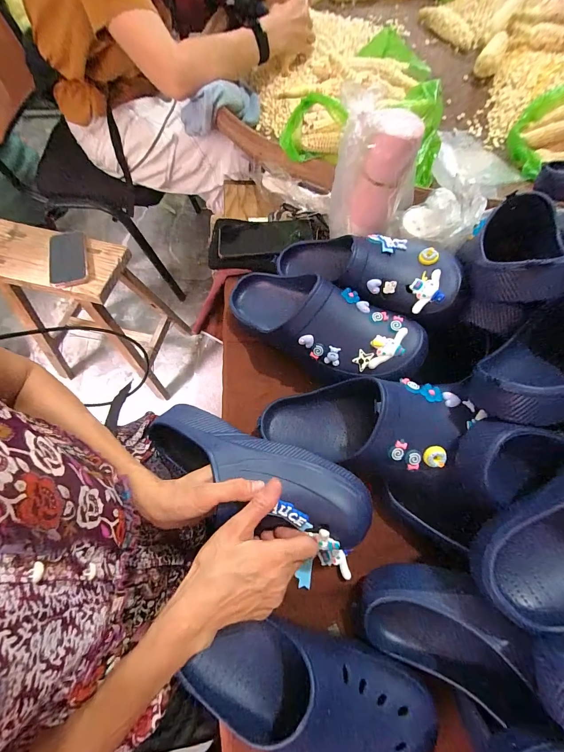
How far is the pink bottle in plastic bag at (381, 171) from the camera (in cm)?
43.8
